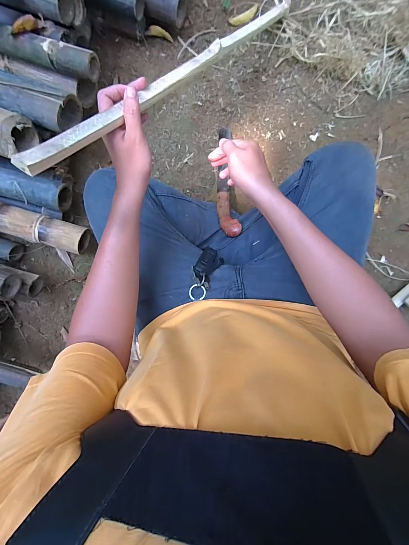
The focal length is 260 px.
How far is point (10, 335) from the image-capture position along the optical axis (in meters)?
0.800

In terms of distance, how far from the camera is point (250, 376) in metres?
0.265

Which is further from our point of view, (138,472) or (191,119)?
(191,119)

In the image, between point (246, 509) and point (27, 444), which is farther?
point (27, 444)

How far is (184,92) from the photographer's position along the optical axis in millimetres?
750

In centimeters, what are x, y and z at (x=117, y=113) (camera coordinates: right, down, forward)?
(-11.7, -21.3, 34.4)

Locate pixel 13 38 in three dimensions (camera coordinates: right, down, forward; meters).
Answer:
(-0.402, -0.491, 0.539)

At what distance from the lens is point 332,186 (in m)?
0.491

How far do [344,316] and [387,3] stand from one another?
2.966ft

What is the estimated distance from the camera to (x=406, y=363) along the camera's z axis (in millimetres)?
257

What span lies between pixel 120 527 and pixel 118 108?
431 mm

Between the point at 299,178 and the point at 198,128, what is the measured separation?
38.6 cm

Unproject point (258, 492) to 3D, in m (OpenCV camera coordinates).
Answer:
(0.033, 0.137, 0.160)

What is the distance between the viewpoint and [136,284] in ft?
1.374

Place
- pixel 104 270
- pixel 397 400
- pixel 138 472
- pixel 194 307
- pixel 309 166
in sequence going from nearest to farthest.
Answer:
pixel 138 472, pixel 397 400, pixel 104 270, pixel 194 307, pixel 309 166

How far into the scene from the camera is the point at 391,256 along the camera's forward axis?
741 mm

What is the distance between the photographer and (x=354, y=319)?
33.4cm

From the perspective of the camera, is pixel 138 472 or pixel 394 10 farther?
pixel 394 10

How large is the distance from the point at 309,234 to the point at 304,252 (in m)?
0.026

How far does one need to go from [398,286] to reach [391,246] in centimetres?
11.6

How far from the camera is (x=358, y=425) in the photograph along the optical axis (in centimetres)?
18.7

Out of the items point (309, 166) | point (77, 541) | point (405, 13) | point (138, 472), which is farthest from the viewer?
point (405, 13)

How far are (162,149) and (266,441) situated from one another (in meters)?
0.773
